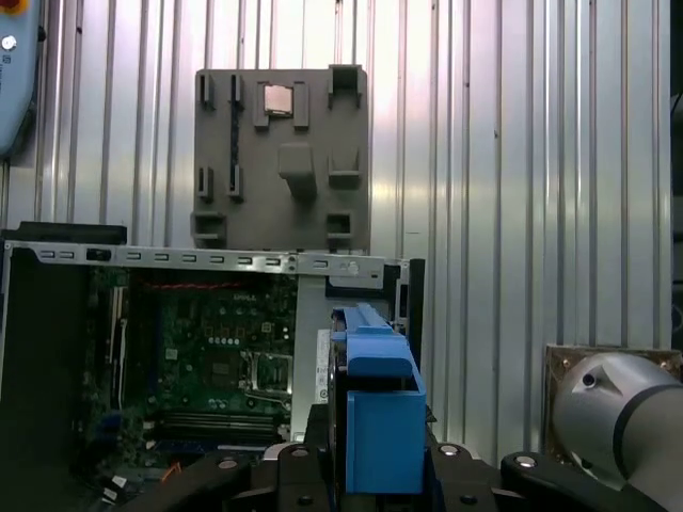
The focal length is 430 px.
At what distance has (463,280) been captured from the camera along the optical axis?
1.686 feet

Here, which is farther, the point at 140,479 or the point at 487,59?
the point at 487,59

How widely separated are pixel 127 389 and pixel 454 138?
462 mm

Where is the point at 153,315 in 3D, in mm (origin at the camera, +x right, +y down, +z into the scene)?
(-207, 60, 469)

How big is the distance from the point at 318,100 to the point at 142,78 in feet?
0.72

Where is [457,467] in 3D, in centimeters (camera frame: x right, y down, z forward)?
(2.9, 5.1, 10.3)

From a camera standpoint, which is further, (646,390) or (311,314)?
(646,390)

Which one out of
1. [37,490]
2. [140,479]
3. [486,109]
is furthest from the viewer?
[486,109]

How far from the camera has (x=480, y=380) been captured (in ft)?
1.67

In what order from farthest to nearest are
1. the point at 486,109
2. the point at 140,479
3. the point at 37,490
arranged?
the point at 486,109 > the point at 140,479 > the point at 37,490

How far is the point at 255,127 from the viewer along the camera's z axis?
0.50 metres

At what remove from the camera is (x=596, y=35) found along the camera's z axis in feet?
1.74

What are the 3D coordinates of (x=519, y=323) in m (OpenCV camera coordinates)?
(0.218, 0.076, 0.511)

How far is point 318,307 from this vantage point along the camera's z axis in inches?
13.77

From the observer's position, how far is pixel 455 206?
0.52m

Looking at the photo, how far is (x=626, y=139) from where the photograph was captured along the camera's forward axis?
52.3 cm

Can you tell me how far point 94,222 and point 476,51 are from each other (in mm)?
515

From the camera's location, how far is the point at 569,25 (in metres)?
0.53

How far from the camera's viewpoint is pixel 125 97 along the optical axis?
1.690 feet

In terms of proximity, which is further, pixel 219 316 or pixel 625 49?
pixel 625 49

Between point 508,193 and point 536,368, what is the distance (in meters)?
0.21

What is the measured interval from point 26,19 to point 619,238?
74.4 centimetres

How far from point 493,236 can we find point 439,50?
0.792 feet
